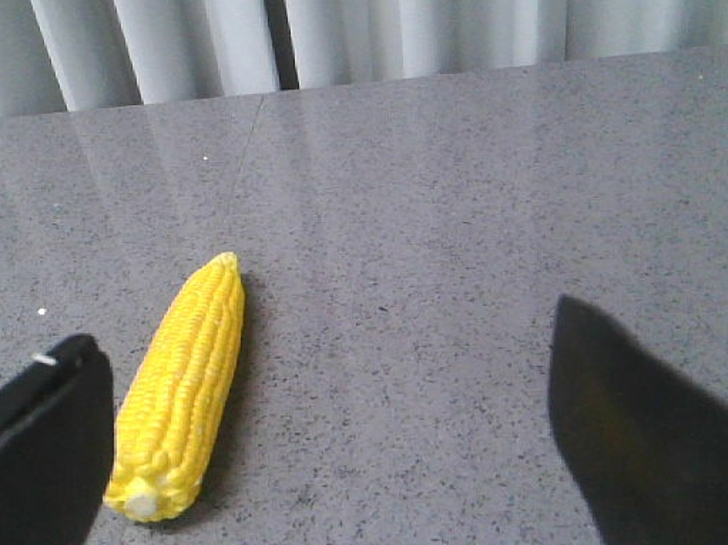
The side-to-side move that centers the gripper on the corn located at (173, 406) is 7.4 cm left.
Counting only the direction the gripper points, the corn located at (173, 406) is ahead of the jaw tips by 17.4 cm.
